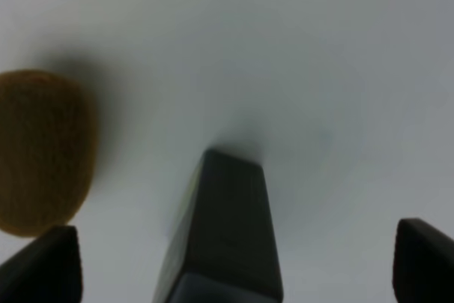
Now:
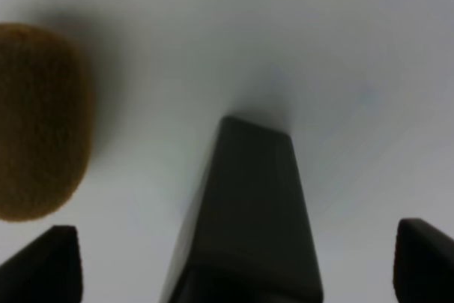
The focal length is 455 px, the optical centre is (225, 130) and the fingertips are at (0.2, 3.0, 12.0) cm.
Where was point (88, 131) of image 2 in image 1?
[93, 161]
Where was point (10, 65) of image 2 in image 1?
[35, 107]
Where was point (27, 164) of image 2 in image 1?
[43, 189]
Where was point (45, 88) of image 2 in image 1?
[62, 126]
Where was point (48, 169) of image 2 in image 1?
[59, 192]
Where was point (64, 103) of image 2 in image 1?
[77, 138]
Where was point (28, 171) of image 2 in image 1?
[43, 194]
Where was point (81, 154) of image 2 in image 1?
[86, 180]
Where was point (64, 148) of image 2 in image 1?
[74, 175]
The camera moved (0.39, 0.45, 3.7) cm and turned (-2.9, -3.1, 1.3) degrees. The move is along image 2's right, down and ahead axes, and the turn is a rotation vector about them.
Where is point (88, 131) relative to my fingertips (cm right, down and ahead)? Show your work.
Match in image 1: (93, 161)
Lens distortion: small
With the camera's turn undone = (93, 161) rotated by (2.9, 3.1, -1.3) degrees = (120, 140)
Disparity in x = 120 - 88 = 32 px
Pixels from centre = 120 - 225 = -105 px
Depth = (focal length * move right - pixels from centre * move ahead) / disparity = (455 * 0.39 - (-105) * 3.7) / 32 = (177.45 - (-388.5)) / 32 = 565.95 / 32 = 17.7 cm
Right of the camera = (x - centre x) * depth / focal length = (88 - 225) * 17.7 / 455 = -5.3 cm
Down from the camera = (y - centre y) * depth / focal length = (131 - 130) * 17.7 / 455 = 0.0 cm
From the fingertips = (right, down, depth) - fingertips = (-5.3, 0.0, 17.7) - (0.2, 3.0, 12.0) = (-5.5, -3.0, 5.7) cm
Is that point where the fingertips would close? no
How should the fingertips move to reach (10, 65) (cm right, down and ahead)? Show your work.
Match in image 1: (35, 107)
Lens distortion: small
With the camera's turn undone = (35, 107) rotated by (2.9, 3.1, -1.3) degrees = (62, 89)
Disparity in x = 62 - 10 = 52 px
Pixels from centre = 62 - 225 = -163 px
Depth = (focal length * move right - pixels from centre * move ahead) / disparity = (455 * 0.39 - (-163) * 3.7) / 52 = (177.45 - (-603.1)) / 52 = 780.55 / 52 = 15.0 cm
Right of the camera = (x - centre x) * depth / focal length = (10 - 225) * 15.0 / 455 = -7.1 cm
Down from the camera = (y - centre y) * depth / focal length = (65 - 130) * 15.0 / 455 = -2.1 cm
From the fingertips = (right, down, depth) - fingertips = (-7.1, -2.1, 15.0) - (0.2, 3.0, 12.0) = (-7.3, -5.1, 3.0) cm
Is that point where the fingertips would close? no
